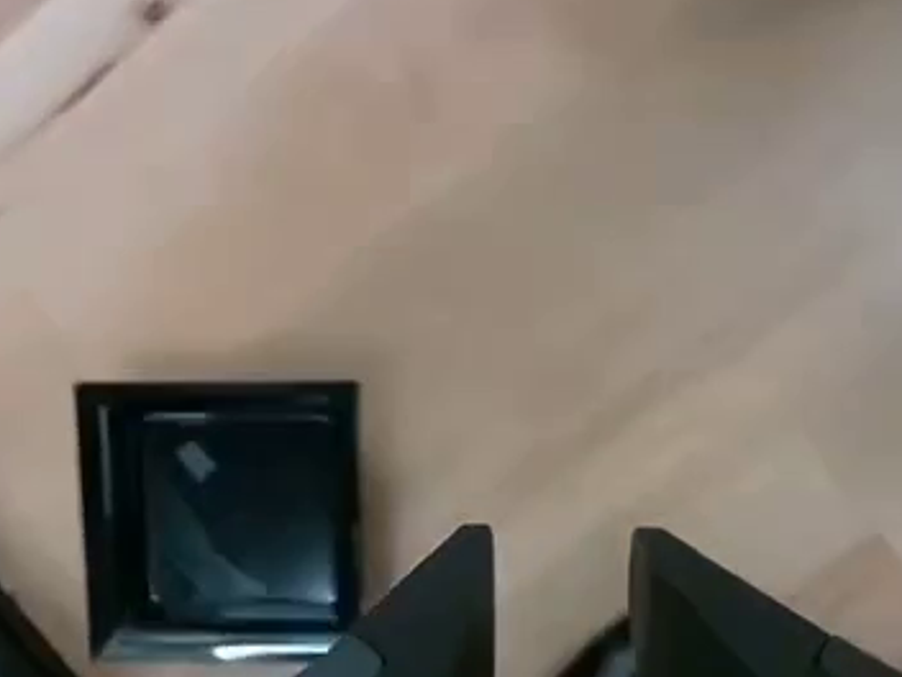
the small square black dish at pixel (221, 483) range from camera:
19 cm.
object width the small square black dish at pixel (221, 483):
6 cm.
